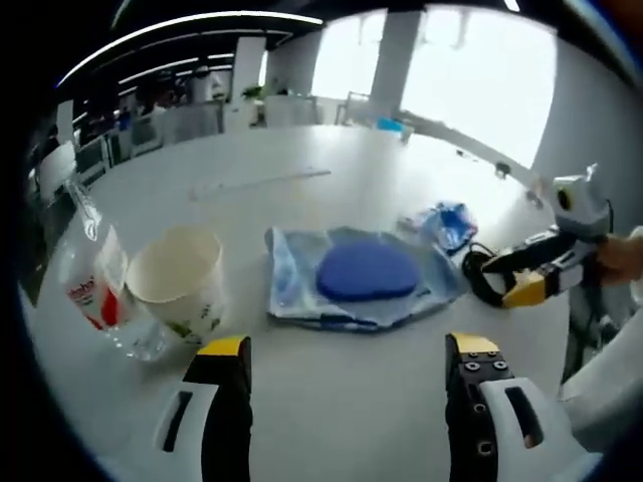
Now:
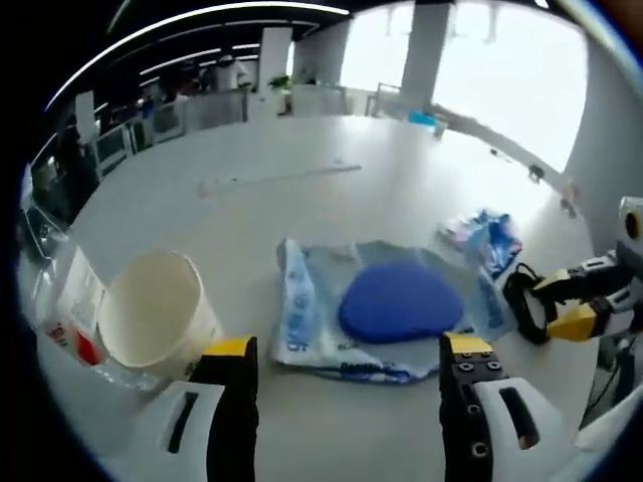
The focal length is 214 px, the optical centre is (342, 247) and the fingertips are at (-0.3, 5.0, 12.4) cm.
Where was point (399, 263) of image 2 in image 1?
[363, 243]
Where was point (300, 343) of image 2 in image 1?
[287, 301]
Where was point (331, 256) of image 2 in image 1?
[307, 239]
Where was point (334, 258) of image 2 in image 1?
[310, 240]
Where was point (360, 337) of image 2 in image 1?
[334, 297]
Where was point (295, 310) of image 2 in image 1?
[282, 277]
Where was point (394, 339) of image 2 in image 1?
[363, 298]
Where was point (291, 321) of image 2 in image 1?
[280, 285]
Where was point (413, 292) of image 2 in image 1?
[376, 263]
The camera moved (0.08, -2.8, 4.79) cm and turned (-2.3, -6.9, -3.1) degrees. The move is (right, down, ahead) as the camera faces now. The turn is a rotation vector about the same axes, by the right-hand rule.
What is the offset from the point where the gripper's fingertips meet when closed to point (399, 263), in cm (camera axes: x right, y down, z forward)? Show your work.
Same point in image 1: (363, 243)
Lens distortion: small
Corrected for the turn = (363, 243) rotated by (2.3, 6.9, 3.1) degrees = (390, 236)
Parallax in y = 236 - 263 = -27 px
Pixels from centre = 236 - 247 = -11 px
Depth = (focal length × move down - pixels from centre × move ahead) / parallax = (214 × (-2.8) - (-11) × 4.79) / (-27) = (-599.2 - (-52.69)) / (-27) = -546.51 / (-27) = 20.2 cm
Right of the camera = (x - centre x) × depth / focal length = (399 - 342) × 20.2 / 214 = 5.4 cm
Down from the camera = (y - centre y) × depth / focal length = (263 - 247) × 20.2 / 214 = 1.5 cm
Offset = (right, down, depth) - fingertips = (5.4, 1.5, 20.2) - (-0.3, 5.0, 12.4) = (5.7, -3.5, 7.8) cm
Between the fingers? no
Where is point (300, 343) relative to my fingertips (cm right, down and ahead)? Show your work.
Same point in image 1: (287, 301)
Lens distortion: too large to triangulate
Depth by eye ≈ 13.3 cm
Right of the camera ≈ -2.9 cm
Down from the camera ≈ 6.6 cm
Offset = (right, down, depth) - fingertips = (-2.9, 6.6, 13.3) - (-0.3, 5.0, 12.4) = (-2.6, 1.6, 0.9) cm
Between the fingers? maybe
